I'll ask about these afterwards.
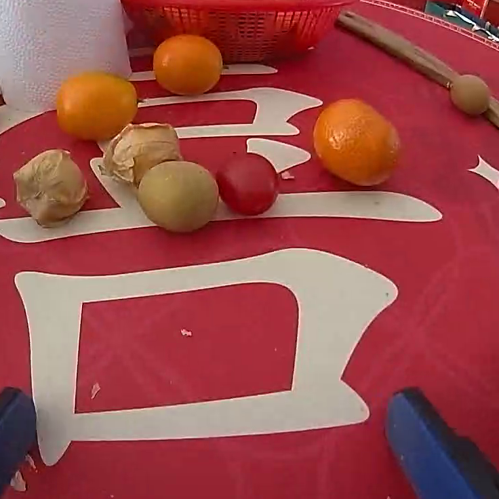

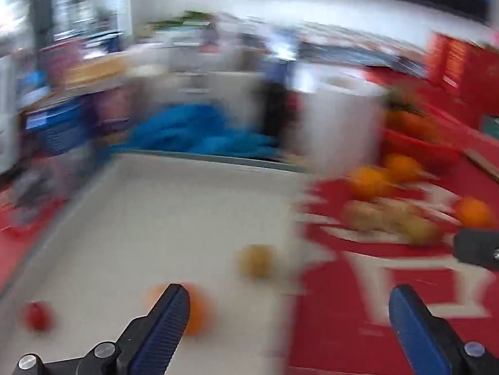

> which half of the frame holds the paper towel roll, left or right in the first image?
left
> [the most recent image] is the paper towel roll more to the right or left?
right
